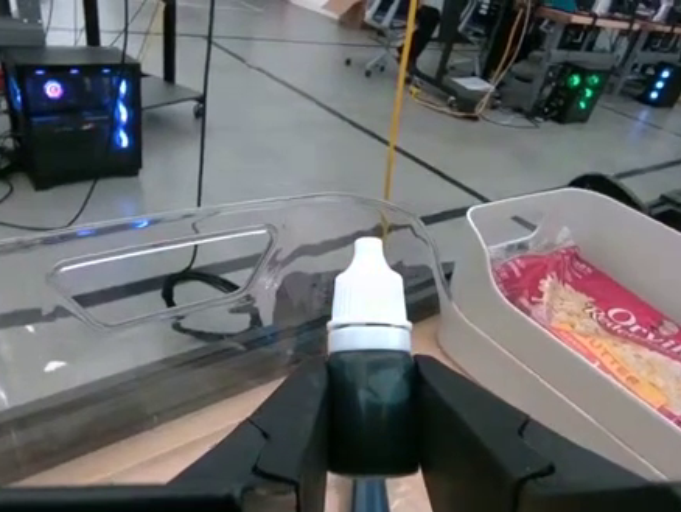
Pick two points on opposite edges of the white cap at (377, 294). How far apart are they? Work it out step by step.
True size ≈ 1.4 cm
Endpoints: (335, 294), (403, 294)
Apparent size = 403 - 335 = 68 px
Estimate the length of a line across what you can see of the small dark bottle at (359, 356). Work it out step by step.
True size ≈ 1.6 cm
Endpoints: (328, 357), (411, 356)
Apparent size = √((411 - 328)² + (357 - 356)²) = 83 px
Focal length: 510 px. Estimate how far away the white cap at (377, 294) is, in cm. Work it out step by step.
Distance = focal length × true size / apparent size = 510 × 1.4 / 68 = 10.5 cm
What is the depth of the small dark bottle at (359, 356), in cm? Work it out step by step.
Distance = focal length × true size / apparent size = 510 × 1.6 / 83 = 9.8 cm
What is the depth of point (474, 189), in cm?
265.1
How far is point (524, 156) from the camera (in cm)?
320.6
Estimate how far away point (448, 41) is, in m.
3.805
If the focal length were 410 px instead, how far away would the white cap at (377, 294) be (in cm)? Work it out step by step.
Distance = focal length × true size / apparent size = 410 × 1.4 / 68 = 8.4 cm
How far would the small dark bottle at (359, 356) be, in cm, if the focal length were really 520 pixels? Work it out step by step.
Distance = focal length × true size / apparent size = 520 × 1.6 / 83 = 10.0 cm
